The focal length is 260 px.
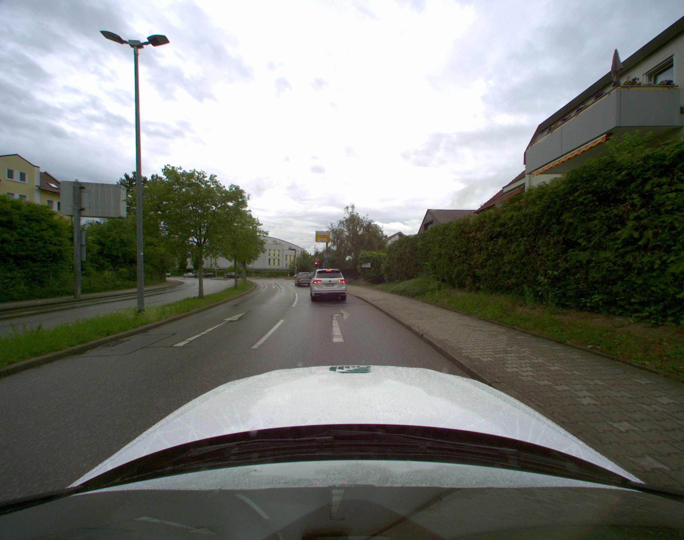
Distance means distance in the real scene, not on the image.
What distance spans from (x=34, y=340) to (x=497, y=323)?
9.85m

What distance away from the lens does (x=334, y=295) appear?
12315 mm

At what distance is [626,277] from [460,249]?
5.26 m

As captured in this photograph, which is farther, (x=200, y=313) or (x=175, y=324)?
(x=200, y=313)

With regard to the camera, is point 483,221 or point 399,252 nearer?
point 483,221

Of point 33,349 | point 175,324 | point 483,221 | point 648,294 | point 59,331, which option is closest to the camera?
point 648,294

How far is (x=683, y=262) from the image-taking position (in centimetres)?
358

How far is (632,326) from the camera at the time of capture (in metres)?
4.19

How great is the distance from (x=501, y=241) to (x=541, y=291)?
5.77ft

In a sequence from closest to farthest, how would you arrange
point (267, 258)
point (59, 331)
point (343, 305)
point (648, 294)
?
point (648, 294), point (59, 331), point (343, 305), point (267, 258)

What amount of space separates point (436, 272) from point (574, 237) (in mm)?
7910

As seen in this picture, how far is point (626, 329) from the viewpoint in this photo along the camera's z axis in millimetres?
4159

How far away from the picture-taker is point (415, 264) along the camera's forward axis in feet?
51.4

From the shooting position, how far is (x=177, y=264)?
126 ft

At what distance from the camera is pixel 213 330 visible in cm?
682

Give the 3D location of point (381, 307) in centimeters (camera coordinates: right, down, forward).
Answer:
(134, 147, 990)

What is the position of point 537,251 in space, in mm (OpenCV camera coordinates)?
(4504, -406, 6060)

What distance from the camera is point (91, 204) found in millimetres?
15898

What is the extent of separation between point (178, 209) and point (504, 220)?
12.9 meters

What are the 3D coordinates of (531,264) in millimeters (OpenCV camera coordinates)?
(4461, -100, 6177)

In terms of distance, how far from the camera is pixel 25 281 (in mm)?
14237

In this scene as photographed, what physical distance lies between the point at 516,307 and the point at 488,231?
2424mm
